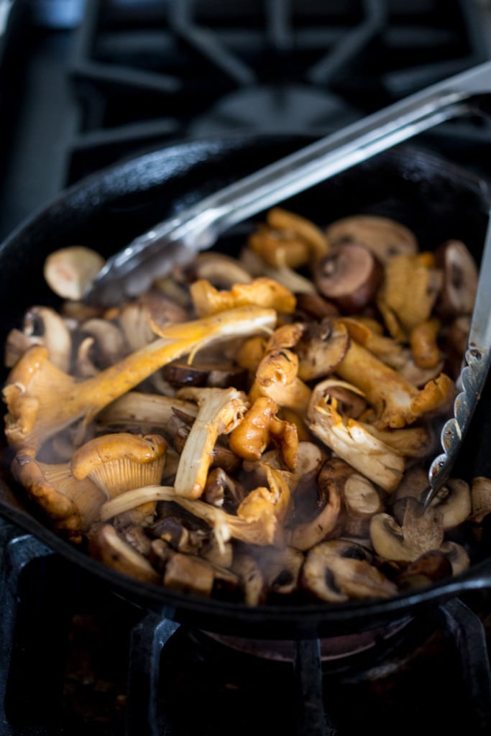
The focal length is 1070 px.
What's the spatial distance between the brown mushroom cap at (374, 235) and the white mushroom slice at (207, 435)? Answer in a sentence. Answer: It's about 7.3 in.
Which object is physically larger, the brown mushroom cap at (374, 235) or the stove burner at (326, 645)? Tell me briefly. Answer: The stove burner, I'd say.
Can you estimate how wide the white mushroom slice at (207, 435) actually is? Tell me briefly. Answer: Just about 0.6 in.
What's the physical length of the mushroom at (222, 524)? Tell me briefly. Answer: 2.9 in end to end.
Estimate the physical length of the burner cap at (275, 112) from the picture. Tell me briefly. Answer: About 4.0 in.
